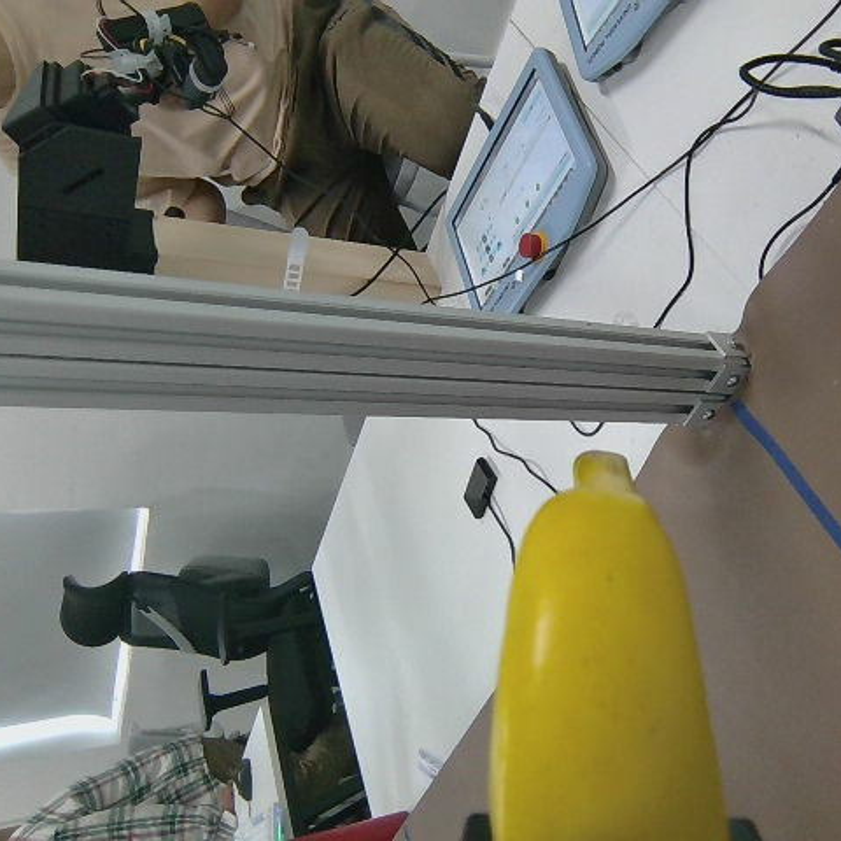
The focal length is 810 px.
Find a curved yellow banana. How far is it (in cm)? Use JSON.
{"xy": [603, 743], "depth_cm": 12.3}
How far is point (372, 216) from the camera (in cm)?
148.0
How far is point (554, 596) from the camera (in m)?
0.14
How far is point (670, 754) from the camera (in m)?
0.12
